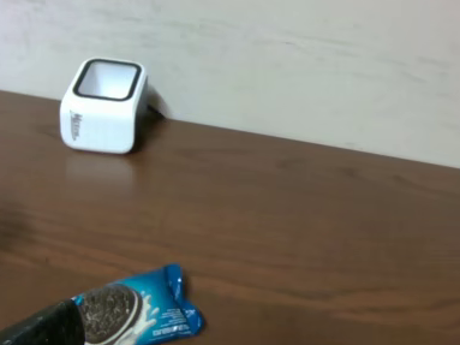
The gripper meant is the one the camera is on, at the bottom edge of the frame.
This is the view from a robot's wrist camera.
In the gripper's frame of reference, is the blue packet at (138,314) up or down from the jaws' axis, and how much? 0.108 m down
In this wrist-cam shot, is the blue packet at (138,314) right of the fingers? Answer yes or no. No
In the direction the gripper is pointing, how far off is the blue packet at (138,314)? About 0.127 m
